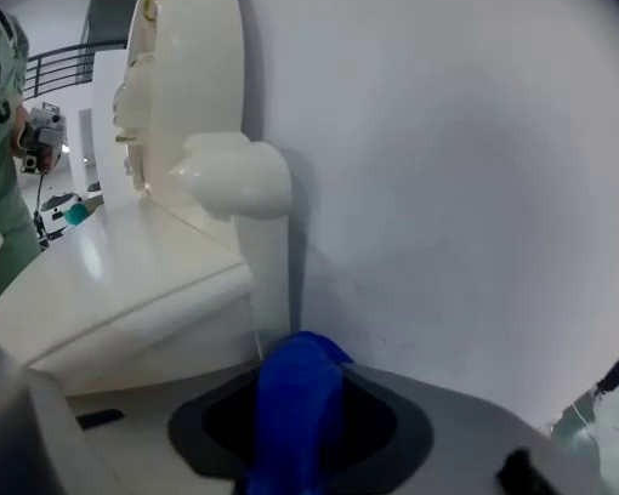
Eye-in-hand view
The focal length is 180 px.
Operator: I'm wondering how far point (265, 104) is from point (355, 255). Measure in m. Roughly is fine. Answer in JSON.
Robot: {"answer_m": 0.08}
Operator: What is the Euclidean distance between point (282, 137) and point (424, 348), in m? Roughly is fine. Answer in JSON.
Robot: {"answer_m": 0.10}
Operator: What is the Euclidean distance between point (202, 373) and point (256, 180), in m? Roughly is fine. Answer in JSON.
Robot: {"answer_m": 0.10}
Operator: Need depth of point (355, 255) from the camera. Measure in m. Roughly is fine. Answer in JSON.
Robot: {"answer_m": 0.07}
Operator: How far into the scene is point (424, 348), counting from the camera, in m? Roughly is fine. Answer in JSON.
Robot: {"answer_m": 0.06}
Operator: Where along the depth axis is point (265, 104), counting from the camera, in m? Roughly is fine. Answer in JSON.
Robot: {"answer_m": 0.07}
